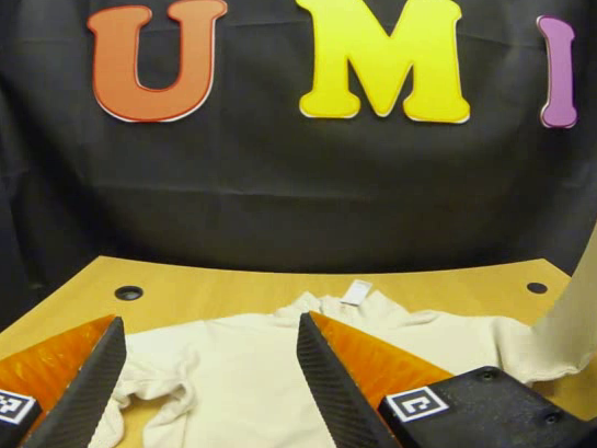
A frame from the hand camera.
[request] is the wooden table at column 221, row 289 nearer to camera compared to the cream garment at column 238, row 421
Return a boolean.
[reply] false
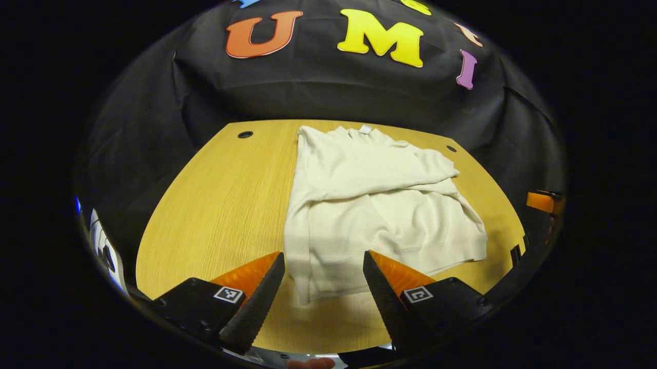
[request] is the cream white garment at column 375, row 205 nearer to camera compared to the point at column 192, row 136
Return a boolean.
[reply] true
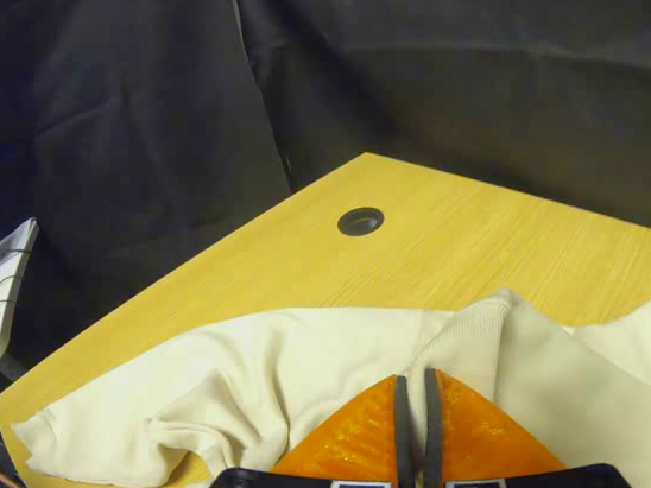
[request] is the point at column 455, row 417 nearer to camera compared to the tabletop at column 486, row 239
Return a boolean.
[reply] true
